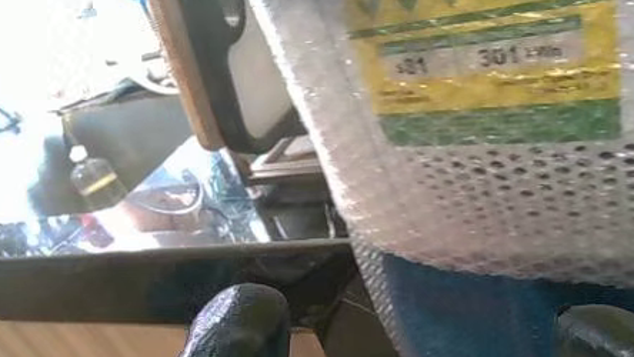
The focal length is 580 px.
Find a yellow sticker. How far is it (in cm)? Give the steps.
Position in the image: (483, 17)
Edges: (350, 32), (616, 27)
Apparent size = √((616 − 350)² + (32 − 27)²) = 266 px
Real size ≈ 8.0 cm
Depth = focal length × real size / apparent size = 580 × 8.0 / 266 = 17.4 cm
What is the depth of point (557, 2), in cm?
15.5
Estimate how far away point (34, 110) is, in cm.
109.5
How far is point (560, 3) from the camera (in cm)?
15.5
